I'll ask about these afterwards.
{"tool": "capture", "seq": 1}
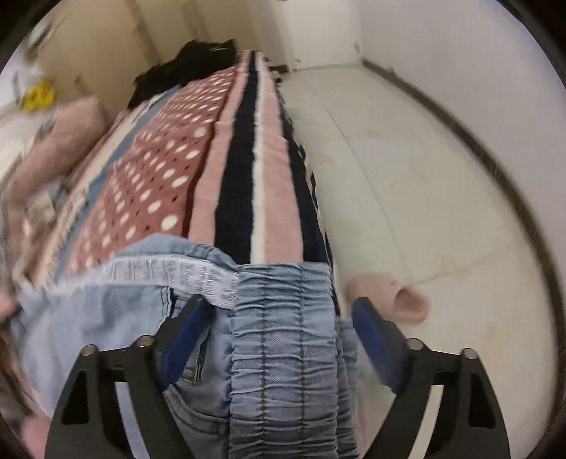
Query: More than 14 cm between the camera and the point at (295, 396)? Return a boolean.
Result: False
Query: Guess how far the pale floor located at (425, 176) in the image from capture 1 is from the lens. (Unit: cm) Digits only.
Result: 81.9
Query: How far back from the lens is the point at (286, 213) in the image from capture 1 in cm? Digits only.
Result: 20.2
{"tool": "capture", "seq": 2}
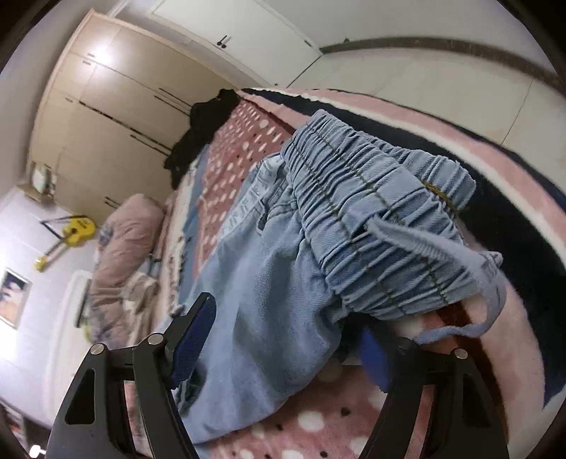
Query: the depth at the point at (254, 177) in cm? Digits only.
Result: 20.0
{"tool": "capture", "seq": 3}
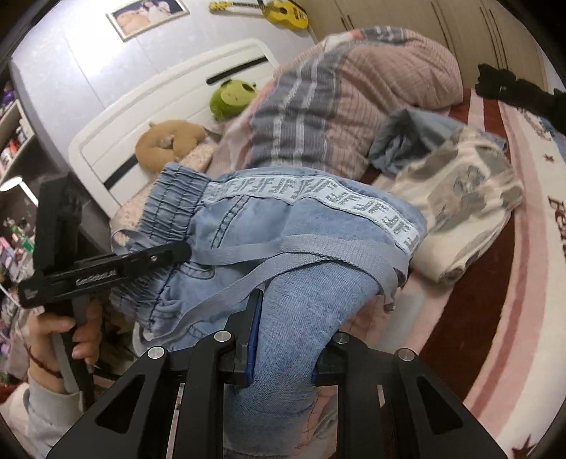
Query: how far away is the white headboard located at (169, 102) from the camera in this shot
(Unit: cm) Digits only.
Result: 90.9
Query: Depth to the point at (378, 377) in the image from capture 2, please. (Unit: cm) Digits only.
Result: 6.2
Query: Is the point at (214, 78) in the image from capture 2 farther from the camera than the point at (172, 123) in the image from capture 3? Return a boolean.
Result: True
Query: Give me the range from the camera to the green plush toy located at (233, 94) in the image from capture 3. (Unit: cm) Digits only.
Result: 92.7
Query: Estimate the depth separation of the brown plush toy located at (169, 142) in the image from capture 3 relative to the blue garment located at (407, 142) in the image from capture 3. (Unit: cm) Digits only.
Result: 56.4
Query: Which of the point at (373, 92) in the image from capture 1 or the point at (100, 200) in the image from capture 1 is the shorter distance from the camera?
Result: point at (100, 200) in the image from capture 1
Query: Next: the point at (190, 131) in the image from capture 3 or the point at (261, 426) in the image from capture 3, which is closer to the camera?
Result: point at (261, 426) in the image from capture 3
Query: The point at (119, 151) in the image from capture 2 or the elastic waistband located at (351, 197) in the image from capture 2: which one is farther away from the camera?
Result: point at (119, 151) in the image from capture 2
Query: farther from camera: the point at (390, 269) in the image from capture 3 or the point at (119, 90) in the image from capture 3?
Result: point at (119, 90) in the image from capture 3
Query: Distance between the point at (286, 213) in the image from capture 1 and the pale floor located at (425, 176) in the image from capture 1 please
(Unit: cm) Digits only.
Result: 95.3
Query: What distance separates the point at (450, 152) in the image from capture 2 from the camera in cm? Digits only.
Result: 9.7
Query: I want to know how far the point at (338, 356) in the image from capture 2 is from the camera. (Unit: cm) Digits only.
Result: 11.3
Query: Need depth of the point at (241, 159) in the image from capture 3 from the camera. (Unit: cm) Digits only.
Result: 44.0
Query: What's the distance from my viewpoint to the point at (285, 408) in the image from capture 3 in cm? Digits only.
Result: 6.9
